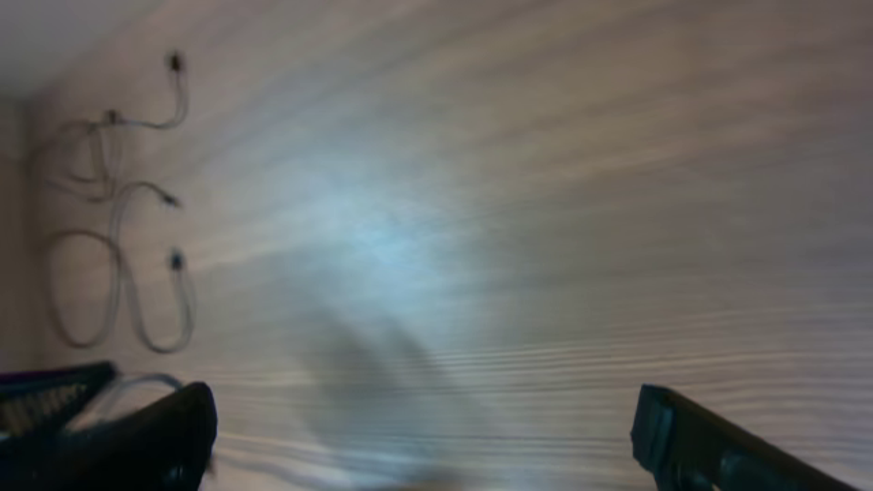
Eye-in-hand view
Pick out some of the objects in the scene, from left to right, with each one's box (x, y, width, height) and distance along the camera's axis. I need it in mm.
1. gray cable: [40, 229, 85, 120], 639 mm
2. gray cable: [115, 52, 75, 78], 589 mm

